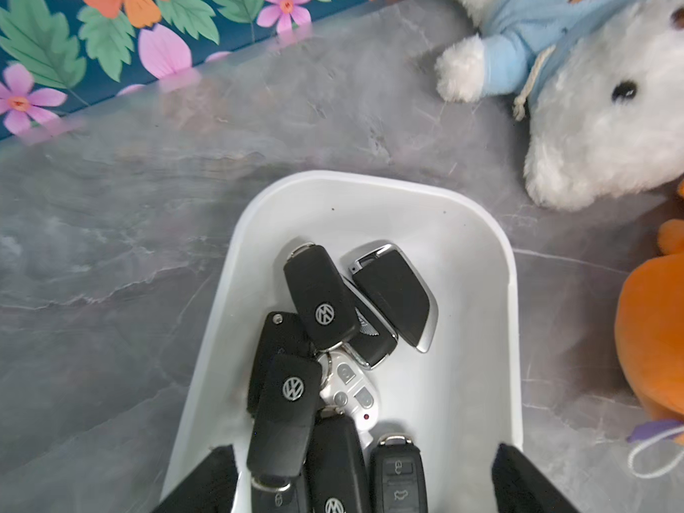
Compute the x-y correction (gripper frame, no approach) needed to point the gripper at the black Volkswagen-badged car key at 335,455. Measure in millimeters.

left 21 millimeters; down 91 millimeters

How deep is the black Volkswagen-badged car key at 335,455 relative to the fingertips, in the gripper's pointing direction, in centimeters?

6.9 centimeters

